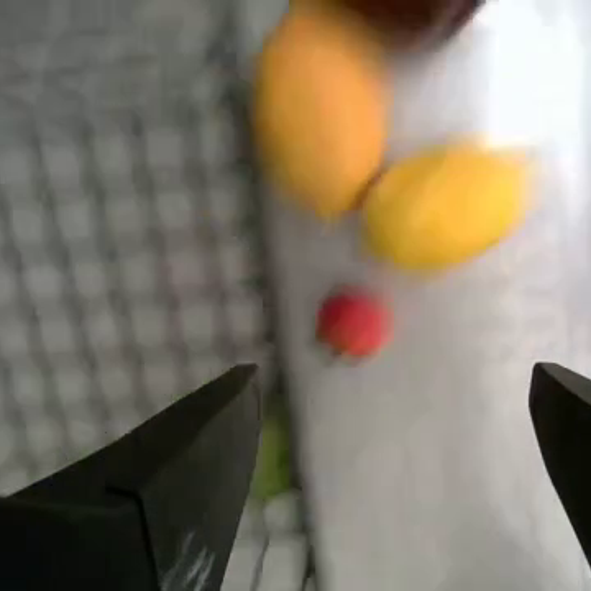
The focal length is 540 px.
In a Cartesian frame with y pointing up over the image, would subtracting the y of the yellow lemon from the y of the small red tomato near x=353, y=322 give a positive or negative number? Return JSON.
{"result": "negative"}
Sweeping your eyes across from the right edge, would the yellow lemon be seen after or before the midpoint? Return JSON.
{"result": "before"}
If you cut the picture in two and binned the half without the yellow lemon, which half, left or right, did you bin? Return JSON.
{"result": "left"}
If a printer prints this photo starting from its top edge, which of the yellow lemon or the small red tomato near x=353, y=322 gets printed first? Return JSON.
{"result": "the yellow lemon"}
